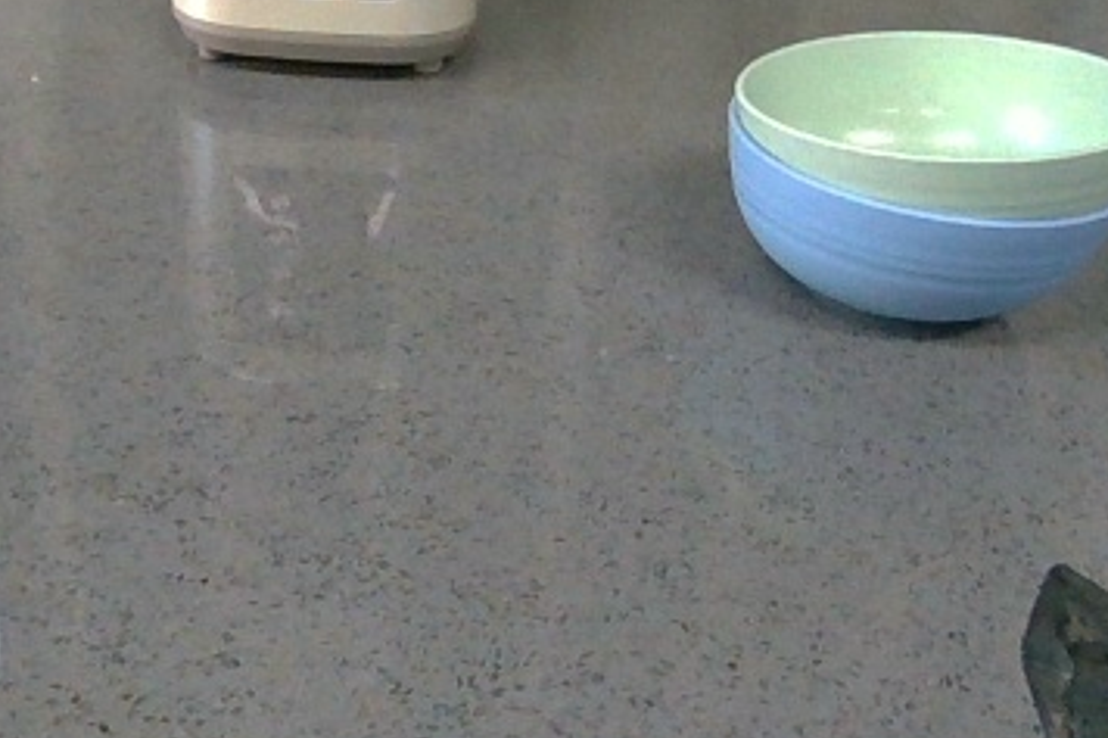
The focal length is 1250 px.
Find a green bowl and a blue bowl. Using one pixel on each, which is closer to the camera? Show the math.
Green bowl: at (966, 126), depth: about 46.2 cm
Blue bowl: at (869, 253), depth: about 39.3 cm
Comparison: 39.3 < 46.2
Closer to the camera: blue bowl
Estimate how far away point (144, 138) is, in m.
0.544
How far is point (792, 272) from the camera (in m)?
0.426
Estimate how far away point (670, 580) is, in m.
0.315
